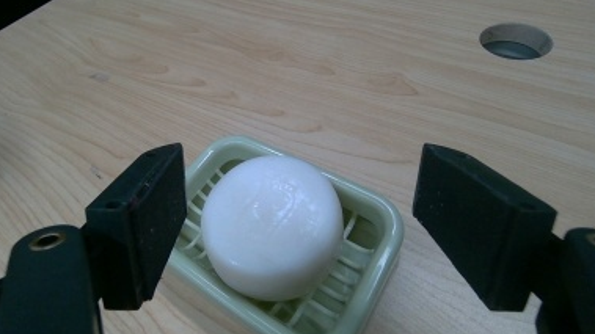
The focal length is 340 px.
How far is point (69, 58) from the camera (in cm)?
37.0
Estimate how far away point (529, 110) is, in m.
0.23
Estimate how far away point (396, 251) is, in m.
0.15
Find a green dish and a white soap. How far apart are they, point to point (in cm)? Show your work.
Green dish: pixel (379, 240), depth ≈ 16.0 cm
White soap: pixel (272, 226), depth ≈ 14.7 cm
Gap in the image plane ≈ 5.1 cm
Depth gap = 16.0 − 14.7 = 1.3 cm
Straight-line distance = √(gap in the image plane² + depth gap²) = √(5.1² + 1.3²) = 5.3 cm
